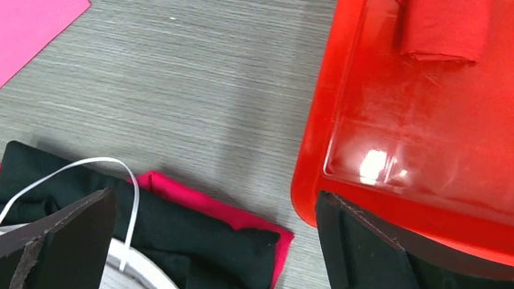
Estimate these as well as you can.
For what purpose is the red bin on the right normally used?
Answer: Holding or storing items.
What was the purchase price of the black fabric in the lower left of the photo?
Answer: The photo cannot show this.
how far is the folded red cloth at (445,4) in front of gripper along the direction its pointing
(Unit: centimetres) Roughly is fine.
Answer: 13
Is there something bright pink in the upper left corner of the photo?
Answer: Yes, a bright pink item is visible in the upper left corner.
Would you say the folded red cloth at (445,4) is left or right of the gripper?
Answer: right
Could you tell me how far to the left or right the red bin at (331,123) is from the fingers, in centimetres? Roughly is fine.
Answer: 6 right
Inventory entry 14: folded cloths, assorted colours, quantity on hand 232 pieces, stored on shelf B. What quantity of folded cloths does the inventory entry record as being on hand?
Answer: The entry records 232 pieces on hand.
